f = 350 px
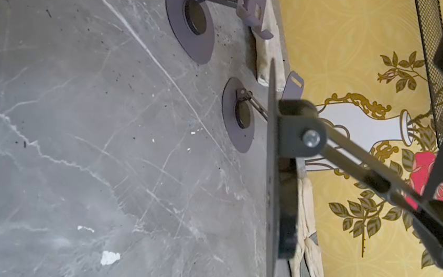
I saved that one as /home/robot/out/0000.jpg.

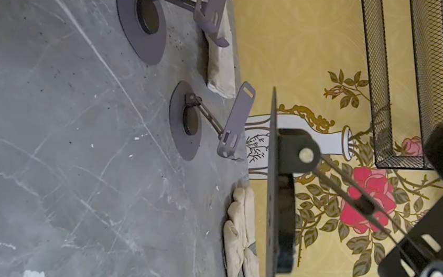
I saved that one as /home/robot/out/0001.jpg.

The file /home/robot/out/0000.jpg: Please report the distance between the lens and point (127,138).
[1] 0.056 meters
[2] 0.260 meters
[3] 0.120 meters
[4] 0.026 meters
[2]
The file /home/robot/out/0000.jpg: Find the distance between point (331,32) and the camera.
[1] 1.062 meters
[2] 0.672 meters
[2]
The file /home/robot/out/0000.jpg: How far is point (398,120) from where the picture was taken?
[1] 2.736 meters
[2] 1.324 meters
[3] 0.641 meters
[3]
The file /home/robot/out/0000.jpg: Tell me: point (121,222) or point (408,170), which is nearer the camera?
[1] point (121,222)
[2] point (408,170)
[1]
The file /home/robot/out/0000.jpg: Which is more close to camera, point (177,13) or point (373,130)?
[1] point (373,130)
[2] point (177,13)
[2]
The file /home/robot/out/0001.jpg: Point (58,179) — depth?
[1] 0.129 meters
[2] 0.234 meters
[2]
